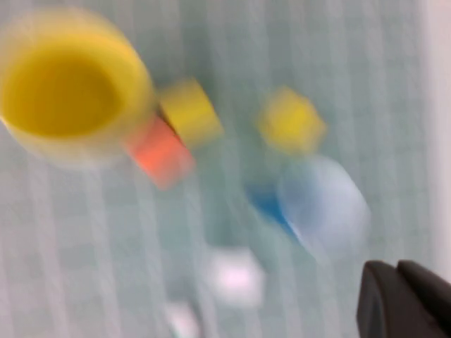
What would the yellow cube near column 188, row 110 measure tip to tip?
5.7 centimeters.

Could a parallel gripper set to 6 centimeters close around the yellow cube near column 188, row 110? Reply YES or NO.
YES.

